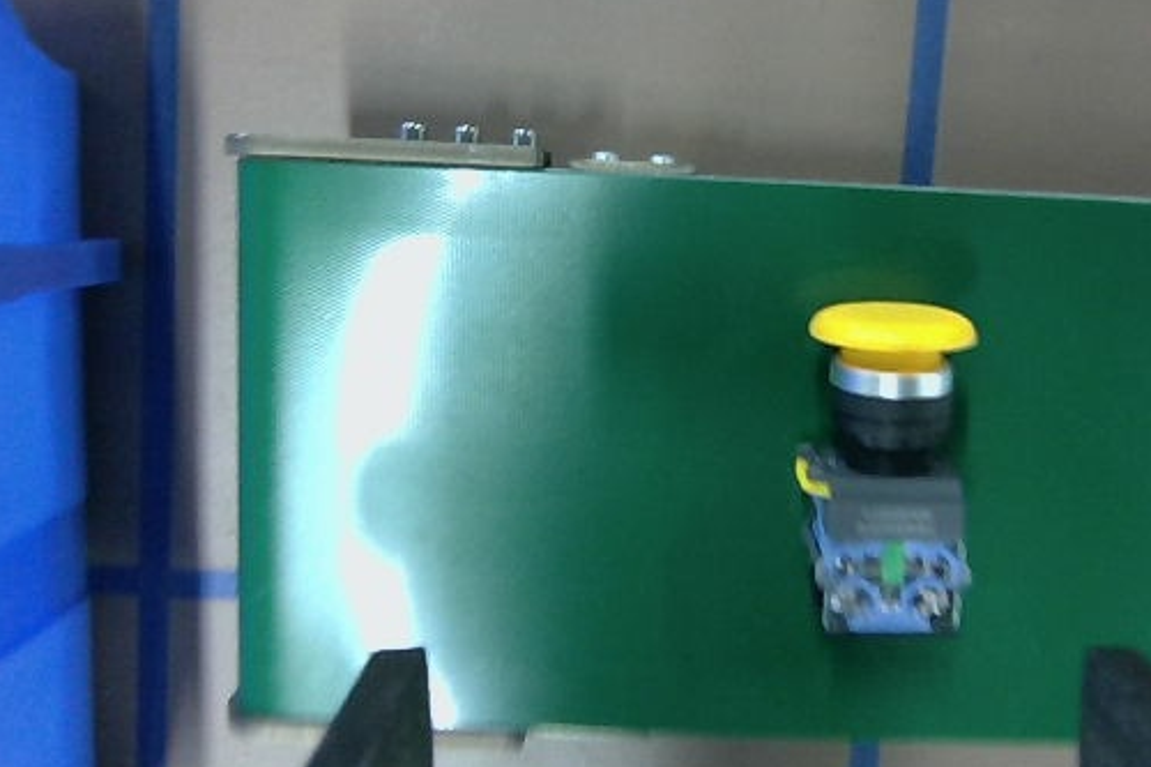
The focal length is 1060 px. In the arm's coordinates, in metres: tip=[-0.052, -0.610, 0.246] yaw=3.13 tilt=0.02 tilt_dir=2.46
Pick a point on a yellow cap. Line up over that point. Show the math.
Yellow cap: pixel (885, 337)
Where the gripper would land: (721, 441)
Error right in the image ≈ 0.041 m
Error up in the image ≈ 0.030 m
Image right, in the arm's axes = (cos(yaw), sin(yaw)) = (cos(3.13), sin(3.13)) = (-1.000, 0.012)
Image up, in the arm's axes = (-sin(yaw), cos(yaw)) = (-0.012, -1.000)
Move = error right * image right + error up * image up = 0.041 * (-1.000, 0.012) + 0.030 * (-0.012, -1.000) = (-0.041, -0.030) m
Goal = tip + move = (-0.052, -0.610) + (-0.041, -0.030) = (-0.093, -0.640) m
Length of the move = sqrt((-0.041)^2 + (-0.030)^2) = 0.051 m
Lined up already (within 0.02 m)? 0.051 >= 0.02, so no
